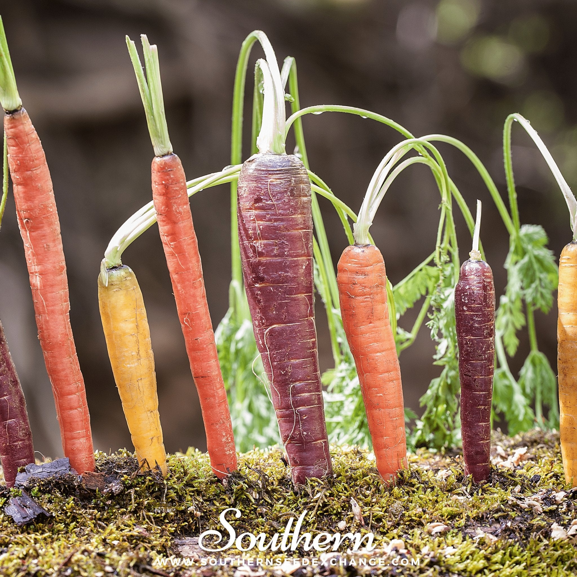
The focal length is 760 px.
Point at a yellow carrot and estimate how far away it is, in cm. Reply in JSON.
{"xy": [133, 362], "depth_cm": 36.1}
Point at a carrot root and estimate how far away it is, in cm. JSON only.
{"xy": [50, 284], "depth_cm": 34.9}
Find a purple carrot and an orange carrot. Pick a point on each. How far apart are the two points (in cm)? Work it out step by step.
Purple carrot: pixel (284, 302), depth ≈ 35.0 cm
Orange carrot: pixel (186, 270), depth ≈ 35.4 cm
Offset across the image ≈ 4.8 cm
Depth offset = 35.4 - 35.0 = 0.4 cm
Distance = √(offset across the image² + depth offset²) = √(4.8² + 0.4²) = 4.8 cm
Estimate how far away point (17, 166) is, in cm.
33.4
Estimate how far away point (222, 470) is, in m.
0.37
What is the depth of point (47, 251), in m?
0.35
